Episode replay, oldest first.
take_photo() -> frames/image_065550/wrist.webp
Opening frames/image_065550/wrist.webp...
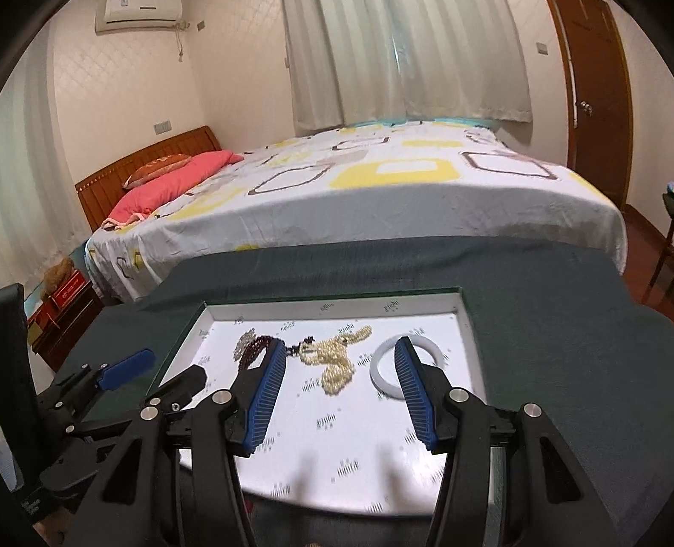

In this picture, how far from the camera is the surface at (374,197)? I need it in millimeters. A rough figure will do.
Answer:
442mm.
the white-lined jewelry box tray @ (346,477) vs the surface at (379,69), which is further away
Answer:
The surface at (379,69).
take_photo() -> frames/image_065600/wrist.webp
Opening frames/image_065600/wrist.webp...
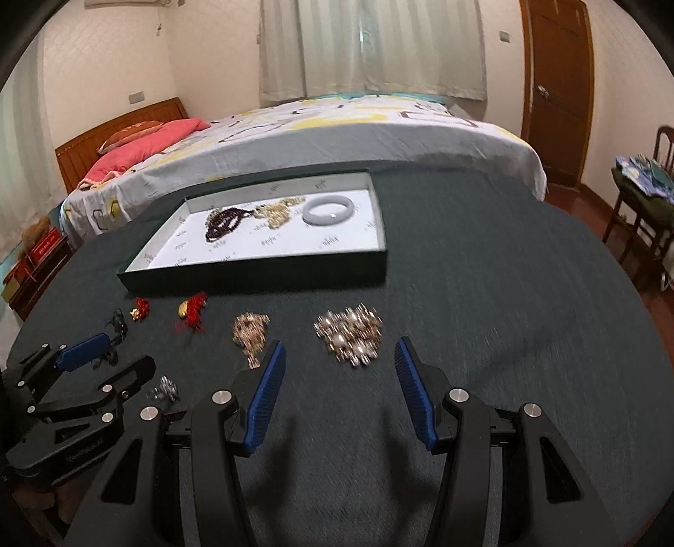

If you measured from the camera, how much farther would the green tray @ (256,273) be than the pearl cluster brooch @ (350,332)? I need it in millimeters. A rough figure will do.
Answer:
47mm.
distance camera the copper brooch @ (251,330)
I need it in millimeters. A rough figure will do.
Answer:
201mm.
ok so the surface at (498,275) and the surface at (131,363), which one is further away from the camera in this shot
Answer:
The surface at (498,275).
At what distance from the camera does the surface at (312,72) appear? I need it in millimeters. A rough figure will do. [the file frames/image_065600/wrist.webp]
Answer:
1437mm.
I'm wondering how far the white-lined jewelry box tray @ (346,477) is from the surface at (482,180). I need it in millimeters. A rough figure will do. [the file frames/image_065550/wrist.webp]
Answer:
465mm.
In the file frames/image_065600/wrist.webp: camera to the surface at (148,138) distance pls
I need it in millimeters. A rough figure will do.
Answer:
1055mm.
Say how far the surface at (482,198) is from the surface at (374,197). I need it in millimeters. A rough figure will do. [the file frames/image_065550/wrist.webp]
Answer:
189mm.
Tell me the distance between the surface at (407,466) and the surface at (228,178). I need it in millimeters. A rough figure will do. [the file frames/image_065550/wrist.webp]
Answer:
1145mm.
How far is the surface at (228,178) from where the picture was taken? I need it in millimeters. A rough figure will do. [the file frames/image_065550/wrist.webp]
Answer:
1006mm.
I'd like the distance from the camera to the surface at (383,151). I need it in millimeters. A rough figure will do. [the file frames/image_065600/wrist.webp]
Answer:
525mm.
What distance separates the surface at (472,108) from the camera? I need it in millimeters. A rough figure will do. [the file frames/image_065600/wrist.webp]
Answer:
1469mm.
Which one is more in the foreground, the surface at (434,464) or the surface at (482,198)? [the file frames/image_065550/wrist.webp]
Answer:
The surface at (434,464).
